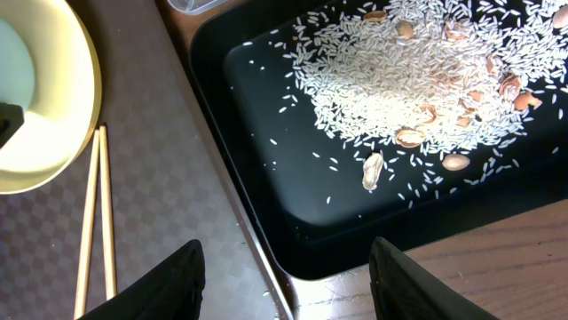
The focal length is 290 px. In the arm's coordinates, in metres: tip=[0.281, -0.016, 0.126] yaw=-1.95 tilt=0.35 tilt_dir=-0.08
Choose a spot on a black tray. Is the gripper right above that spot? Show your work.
Black tray: at (318, 234)
Going straight down, the gripper lands at: (300, 186)
Error right in the image ≈ 0.015 m
Error up in the image ≈ -0.038 m
Image right, in the arm's axes = (cos(yaw), sin(yaw)) = (cos(-1.95), sin(-1.95)) = (-0.370, -0.929)
Image up, in the arm's axes = (-sin(yaw), cos(yaw)) = (0.929, -0.370)
Move = error right × image right + error up × image up = 0.015 × (-0.370, -0.929) + (-0.038) × (0.929, -0.370) = (-0.041, 0.000) m
Goal = tip + move = (0.281, -0.016) + (-0.041, 0.000) = (0.240, -0.016) m
Length of the move = √((-0.041)² + 0.000²) = 0.041 m
Lined up (within 0.02 m)? 0.041 ≥ 0.02, so no
